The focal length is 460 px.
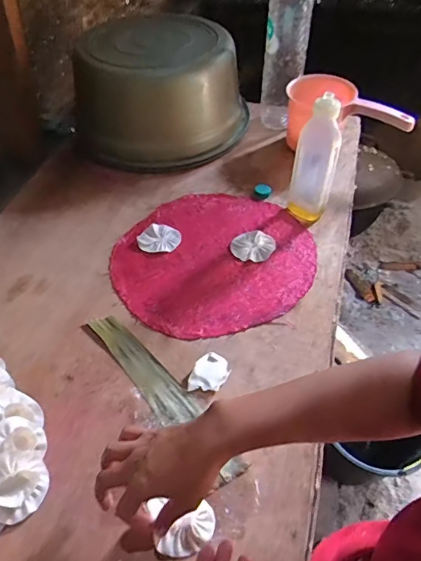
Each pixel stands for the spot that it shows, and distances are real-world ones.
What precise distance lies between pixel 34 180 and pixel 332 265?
1.926 ft

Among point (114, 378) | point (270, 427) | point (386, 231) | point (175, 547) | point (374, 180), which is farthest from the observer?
point (386, 231)

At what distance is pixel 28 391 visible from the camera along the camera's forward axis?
0.615m

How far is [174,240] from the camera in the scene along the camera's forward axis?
829mm

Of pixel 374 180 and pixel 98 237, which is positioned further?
pixel 374 180

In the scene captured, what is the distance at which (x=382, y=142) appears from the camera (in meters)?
2.085

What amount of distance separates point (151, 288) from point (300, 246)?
10.79 inches

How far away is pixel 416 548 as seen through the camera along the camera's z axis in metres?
0.288

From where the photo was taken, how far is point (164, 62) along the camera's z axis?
3.153 ft

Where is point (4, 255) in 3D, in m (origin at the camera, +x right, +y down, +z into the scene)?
(-0.361, -0.044, 0.798)

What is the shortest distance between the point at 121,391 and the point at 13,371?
161 millimetres

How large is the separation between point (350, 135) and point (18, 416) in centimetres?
91.8

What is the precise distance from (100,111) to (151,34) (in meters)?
0.211

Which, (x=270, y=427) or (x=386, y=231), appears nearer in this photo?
(x=270, y=427)

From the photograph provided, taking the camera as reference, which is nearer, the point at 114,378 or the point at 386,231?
the point at 114,378

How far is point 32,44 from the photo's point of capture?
43.36 inches

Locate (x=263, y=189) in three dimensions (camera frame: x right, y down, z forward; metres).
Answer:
(0.104, -0.178, 0.913)

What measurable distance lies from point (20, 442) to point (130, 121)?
0.656 meters

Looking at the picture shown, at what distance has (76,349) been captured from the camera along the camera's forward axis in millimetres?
665

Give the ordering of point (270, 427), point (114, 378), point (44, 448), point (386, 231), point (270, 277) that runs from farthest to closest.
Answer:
point (386, 231), point (270, 277), point (114, 378), point (44, 448), point (270, 427)

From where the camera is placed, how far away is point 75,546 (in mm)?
487

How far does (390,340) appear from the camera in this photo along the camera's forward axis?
1845mm

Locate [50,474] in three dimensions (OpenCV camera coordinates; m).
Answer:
(-0.191, 0.232, 0.538)
